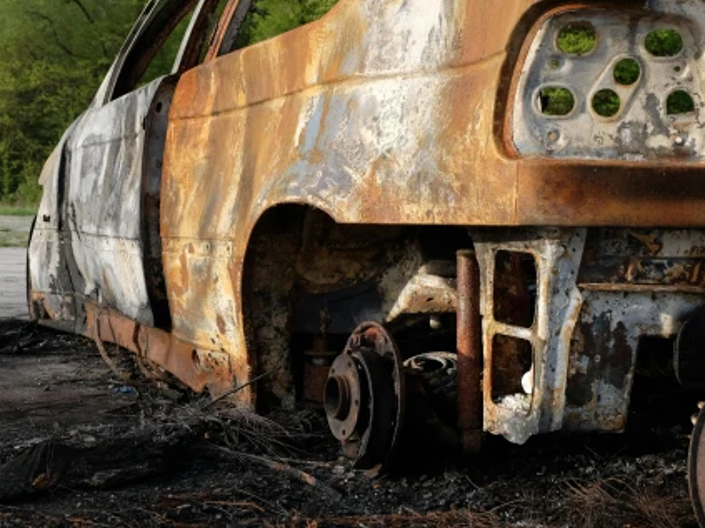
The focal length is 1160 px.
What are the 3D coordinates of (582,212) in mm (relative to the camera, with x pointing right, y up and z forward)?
(513, 115, 2587)

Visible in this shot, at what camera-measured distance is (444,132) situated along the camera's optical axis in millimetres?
2859

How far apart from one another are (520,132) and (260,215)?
1192 millimetres

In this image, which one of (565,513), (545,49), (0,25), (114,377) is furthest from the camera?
(0,25)

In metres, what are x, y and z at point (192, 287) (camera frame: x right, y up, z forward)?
(-0.59, -0.09, 4.28)

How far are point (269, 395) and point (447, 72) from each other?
60.6 inches

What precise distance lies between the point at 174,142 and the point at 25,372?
2280 mm

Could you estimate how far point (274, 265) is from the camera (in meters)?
3.86

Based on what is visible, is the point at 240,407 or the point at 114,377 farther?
the point at 114,377

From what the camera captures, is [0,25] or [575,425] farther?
[0,25]

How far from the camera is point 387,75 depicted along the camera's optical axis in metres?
3.11

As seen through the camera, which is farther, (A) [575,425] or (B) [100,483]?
(B) [100,483]

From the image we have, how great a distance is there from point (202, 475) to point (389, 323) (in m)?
0.77

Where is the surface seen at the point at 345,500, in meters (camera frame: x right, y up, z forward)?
(-0.02, -0.68, 3.36)

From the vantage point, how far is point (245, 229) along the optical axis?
3741 millimetres

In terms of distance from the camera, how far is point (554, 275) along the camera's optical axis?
2.72m

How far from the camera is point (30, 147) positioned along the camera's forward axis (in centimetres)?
4666

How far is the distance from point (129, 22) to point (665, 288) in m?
43.6

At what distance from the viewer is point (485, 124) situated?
2.72 meters

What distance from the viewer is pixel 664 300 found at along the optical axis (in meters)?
2.79

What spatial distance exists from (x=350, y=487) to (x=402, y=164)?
3.42ft

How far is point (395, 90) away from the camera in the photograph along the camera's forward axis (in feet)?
10.1

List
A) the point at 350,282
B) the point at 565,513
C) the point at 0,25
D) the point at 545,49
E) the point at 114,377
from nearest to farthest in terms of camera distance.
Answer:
the point at 545,49, the point at 565,513, the point at 350,282, the point at 114,377, the point at 0,25
